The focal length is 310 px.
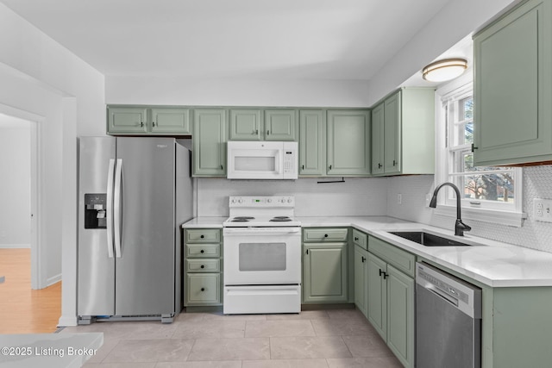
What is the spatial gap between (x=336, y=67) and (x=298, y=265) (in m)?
2.03

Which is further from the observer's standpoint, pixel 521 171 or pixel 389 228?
pixel 389 228

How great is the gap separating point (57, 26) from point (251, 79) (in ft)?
5.84

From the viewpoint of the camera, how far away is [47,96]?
4.10 metres

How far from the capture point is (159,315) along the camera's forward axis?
295 cm

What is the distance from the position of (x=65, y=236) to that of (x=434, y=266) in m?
3.03

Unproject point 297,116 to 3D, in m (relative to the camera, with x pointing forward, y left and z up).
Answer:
(3.54, -0.25, 0.76)

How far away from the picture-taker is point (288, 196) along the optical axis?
12.1 ft

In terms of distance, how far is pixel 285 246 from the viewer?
10.2ft

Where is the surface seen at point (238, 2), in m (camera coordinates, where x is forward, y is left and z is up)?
(2.05, 0.25, 1.19)

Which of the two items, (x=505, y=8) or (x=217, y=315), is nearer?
(x=505, y=8)

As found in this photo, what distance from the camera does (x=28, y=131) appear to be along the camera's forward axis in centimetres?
592

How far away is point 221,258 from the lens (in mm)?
3146

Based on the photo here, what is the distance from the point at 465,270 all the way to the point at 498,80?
3.32ft

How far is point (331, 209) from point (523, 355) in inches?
104

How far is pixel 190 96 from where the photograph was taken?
11.4ft

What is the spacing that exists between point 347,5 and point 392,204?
2.33 meters

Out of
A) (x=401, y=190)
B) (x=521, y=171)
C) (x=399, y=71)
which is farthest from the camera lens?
(x=401, y=190)

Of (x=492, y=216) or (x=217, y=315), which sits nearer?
(x=492, y=216)

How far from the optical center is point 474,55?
1841mm

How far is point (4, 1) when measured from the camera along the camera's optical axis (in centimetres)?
204

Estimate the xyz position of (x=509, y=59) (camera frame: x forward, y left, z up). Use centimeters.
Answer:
(157, -116, 62)

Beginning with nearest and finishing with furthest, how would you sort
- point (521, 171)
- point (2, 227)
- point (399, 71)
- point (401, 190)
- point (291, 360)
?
point (521, 171), point (291, 360), point (399, 71), point (401, 190), point (2, 227)
